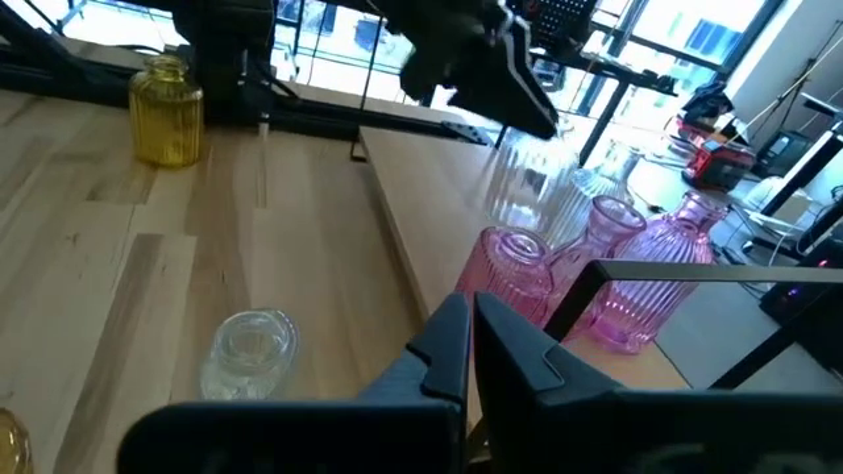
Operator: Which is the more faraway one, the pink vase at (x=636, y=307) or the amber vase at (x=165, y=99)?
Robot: The amber vase
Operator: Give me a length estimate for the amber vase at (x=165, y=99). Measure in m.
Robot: ~0.101 m
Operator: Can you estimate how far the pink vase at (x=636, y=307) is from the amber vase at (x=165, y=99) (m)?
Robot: ~0.437 m
